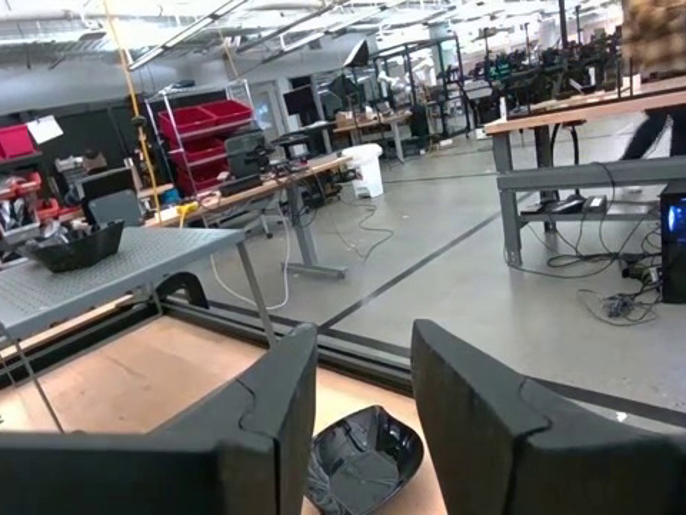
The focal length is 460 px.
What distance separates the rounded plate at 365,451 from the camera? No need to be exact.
1 foot or so.
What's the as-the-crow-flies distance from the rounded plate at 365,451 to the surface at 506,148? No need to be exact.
~8 feet
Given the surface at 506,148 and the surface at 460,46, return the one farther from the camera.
It would be the surface at 460,46.
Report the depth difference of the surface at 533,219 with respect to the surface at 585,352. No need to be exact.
Close to 3 feet.
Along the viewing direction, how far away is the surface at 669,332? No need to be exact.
It's roughly 6 feet from the lens.
